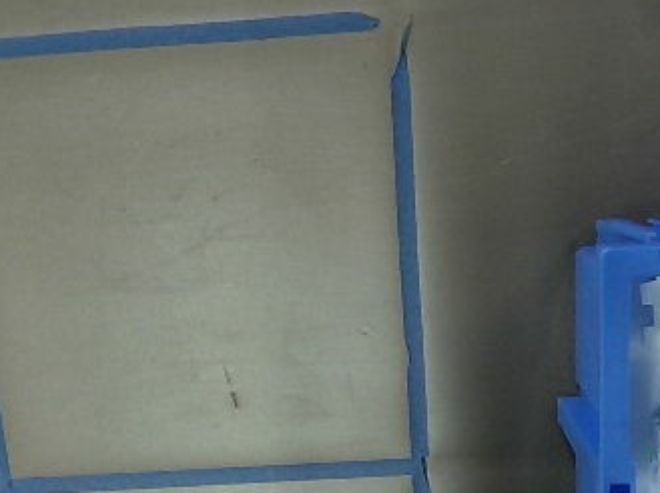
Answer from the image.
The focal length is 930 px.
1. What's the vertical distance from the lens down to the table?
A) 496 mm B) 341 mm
A
